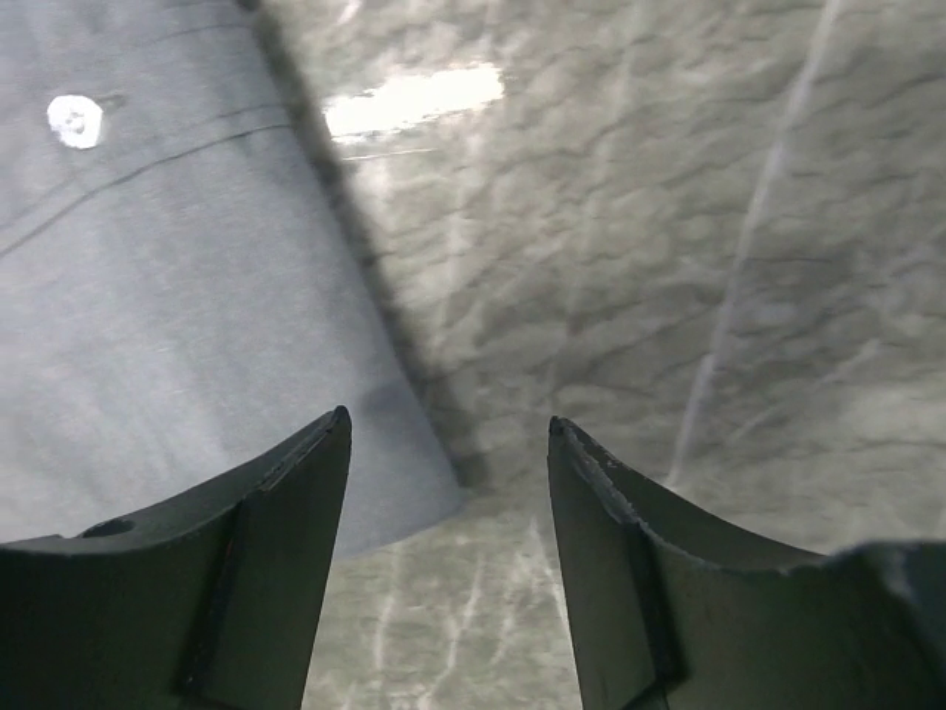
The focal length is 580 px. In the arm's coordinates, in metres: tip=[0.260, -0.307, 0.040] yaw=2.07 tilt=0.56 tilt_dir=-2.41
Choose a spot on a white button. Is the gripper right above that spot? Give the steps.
White button: at (74, 117)
Where the gripper would land: (466, 386)
Offset right in the image ≈ -0.088 m
Offset up in the image ≈ 0.074 m
Image right, in the arm's axes = (cos(yaw), sin(yaw)) = (cos(2.07), sin(2.07)) = (-0.479, 0.878)
Image up, in the arm's axes = (-sin(yaw), cos(yaw)) = (-0.878, -0.479)
Move = offset right · image right + offset up · image up = -0.088 · (-0.479, 0.878) + 0.074 · (-0.878, -0.479) = (-0.023, -0.113) m
New position = tip + move = (0.260, -0.307) + (-0.023, -0.113) = (0.237, -0.420) m
Distance to move = √((-0.023)² + (-0.113)²) = 0.115 m
Lined up (within 0.02 m)? 0.115 ≥ 0.02, so no
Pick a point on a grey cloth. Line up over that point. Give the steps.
Grey cloth: at (188, 317)
Where the gripper would land: (466, 386)
Offset right in the image ≈ -0.070 m
Offset up in the image ≈ 0.026 m
Image right, in the arm's axes = (cos(yaw), sin(yaw)) = (cos(2.07), sin(2.07)) = (-0.479, 0.878)
Image up, in the arm's axes = (-sin(yaw), cos(yaw)) = (-0.878, -0.479)
Move = offset right · image right + offset up · image up = -0.070 · (-0.479, 0.878) + 0.026 · (-0.878, -0.479) = (0.011, -0.074) m
New position = tip + move = (0.260, -0.307) + (0.011, -0.074) = (0.271, -0.381) m
Distance to move = √(0.011² + (-0.074)²) = 0.075 m
Lined up before the move (within 0.02 m)? 0.075 ≥ 0.02, so no
